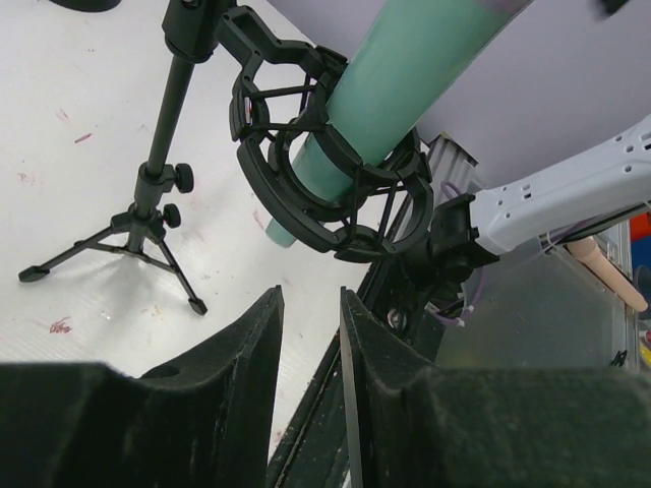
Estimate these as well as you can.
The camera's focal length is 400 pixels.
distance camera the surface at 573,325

73.1 cm from the camera.

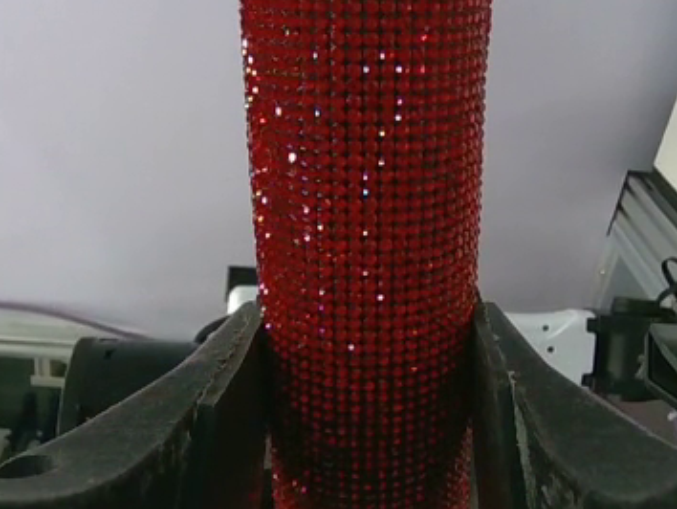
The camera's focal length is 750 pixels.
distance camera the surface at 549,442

7.4 cm from the camera.

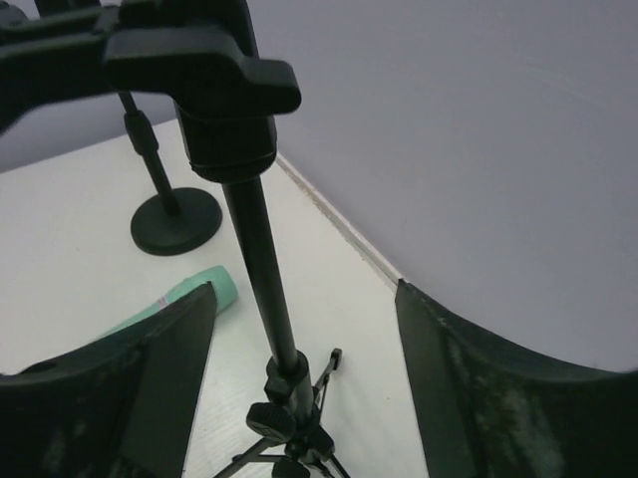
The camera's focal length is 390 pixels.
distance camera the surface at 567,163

21.6 cm from the camera.

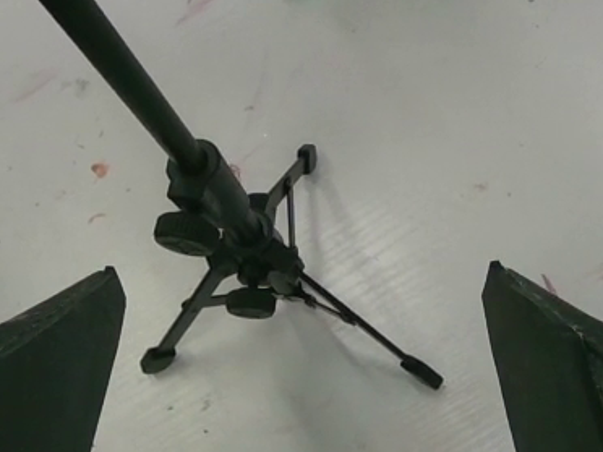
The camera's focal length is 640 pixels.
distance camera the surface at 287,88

42.3 cm from the camera.

